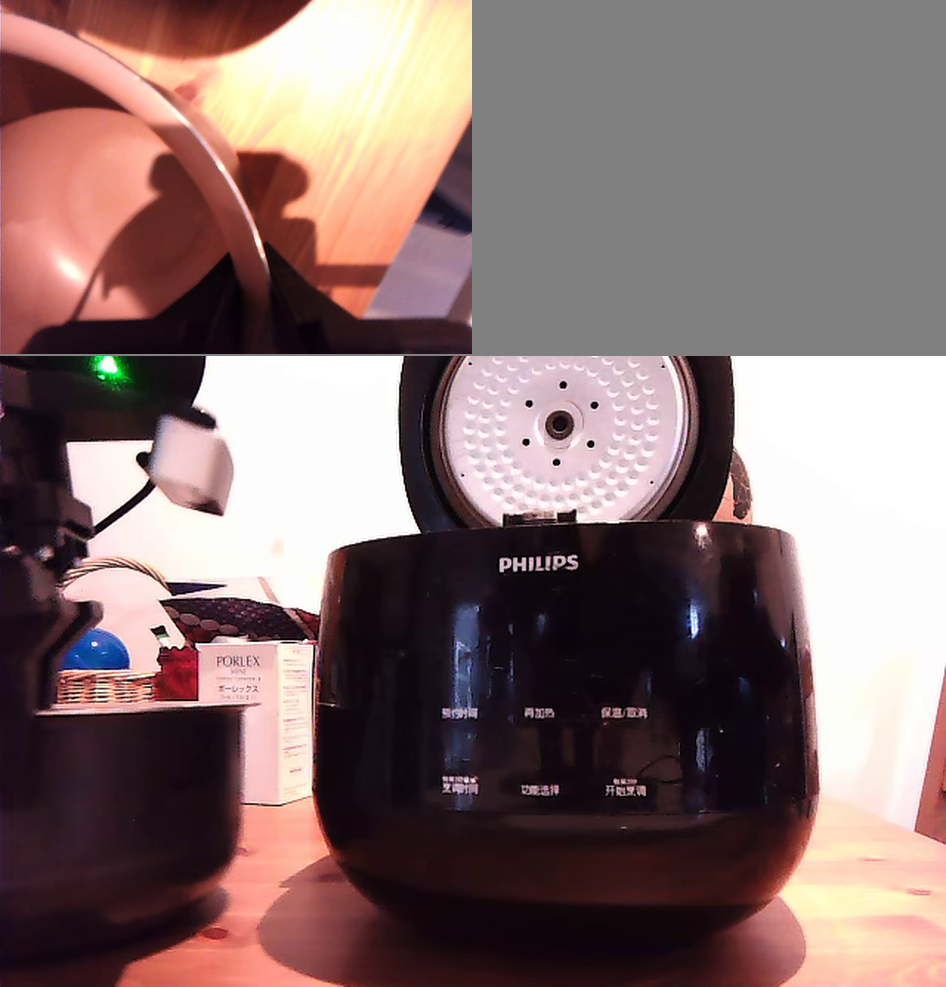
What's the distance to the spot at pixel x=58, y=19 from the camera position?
I'd say 17.0 cm.
